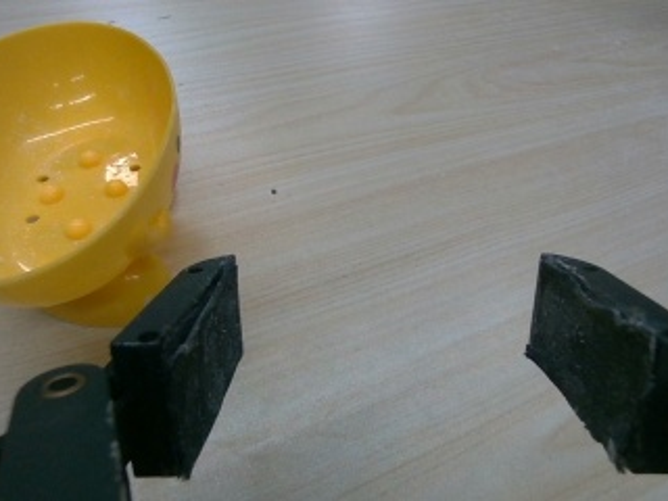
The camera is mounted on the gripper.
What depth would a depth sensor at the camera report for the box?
This photo doesn't show any box.
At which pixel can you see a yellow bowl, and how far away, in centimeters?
(40,170), 17.2 cm
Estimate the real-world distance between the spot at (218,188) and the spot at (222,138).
Just about 3.6 cm.
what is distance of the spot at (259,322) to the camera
That's 16.5 cm.
